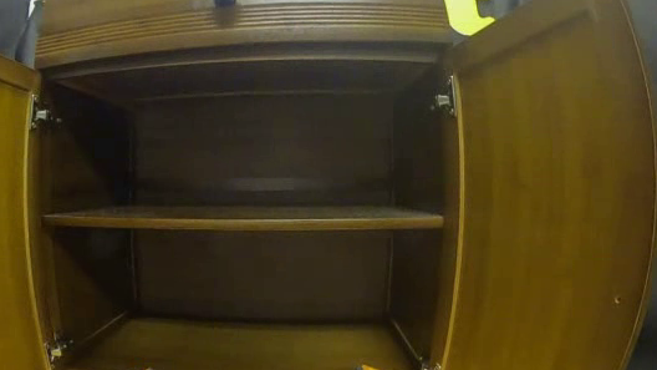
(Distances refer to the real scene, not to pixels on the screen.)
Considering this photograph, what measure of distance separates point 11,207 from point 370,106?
2.160ft

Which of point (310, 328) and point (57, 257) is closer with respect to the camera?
point (57, 257)

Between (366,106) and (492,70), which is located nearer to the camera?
(492,70)

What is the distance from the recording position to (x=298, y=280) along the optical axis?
32.49 inches

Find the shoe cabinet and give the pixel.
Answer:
(242, 201)

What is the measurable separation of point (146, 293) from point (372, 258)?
0.51 meters

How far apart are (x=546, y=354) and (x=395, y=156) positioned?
55.1 cm

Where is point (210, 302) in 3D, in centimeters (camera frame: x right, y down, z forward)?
(-25.2, 29.3, 81.5)

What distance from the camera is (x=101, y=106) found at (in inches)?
23.56

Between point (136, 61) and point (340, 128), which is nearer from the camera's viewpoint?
point (136, 61)

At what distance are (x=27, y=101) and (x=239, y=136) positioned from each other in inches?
17.47

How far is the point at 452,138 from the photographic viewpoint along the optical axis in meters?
0.47

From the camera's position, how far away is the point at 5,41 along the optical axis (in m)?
0.95

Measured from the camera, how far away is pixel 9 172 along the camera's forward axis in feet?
1.17

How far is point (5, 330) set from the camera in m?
0.32

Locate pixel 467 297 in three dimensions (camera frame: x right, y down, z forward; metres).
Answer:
(0.164, 0.142, 0.426)

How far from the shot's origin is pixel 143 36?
1.398 ft

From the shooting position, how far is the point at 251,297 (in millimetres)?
820
